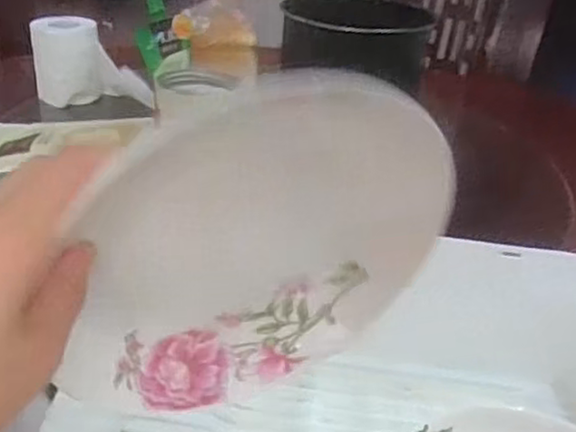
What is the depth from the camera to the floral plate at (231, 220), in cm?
31.4
